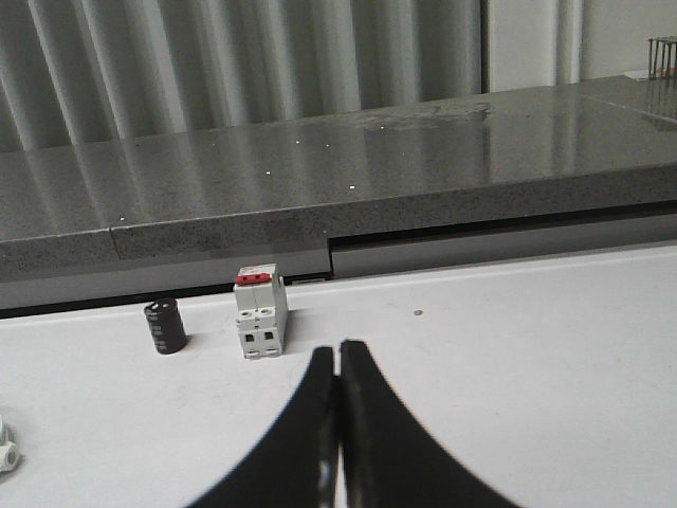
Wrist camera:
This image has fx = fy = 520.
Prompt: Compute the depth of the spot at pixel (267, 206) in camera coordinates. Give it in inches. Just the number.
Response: 22

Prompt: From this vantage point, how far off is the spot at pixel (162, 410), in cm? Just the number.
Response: 43

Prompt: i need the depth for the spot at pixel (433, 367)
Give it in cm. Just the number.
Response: 43

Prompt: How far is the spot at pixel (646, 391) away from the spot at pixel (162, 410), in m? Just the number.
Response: 0.37

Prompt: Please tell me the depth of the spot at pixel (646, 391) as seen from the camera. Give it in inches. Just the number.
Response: 15

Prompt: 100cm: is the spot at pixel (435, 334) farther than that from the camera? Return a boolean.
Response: false

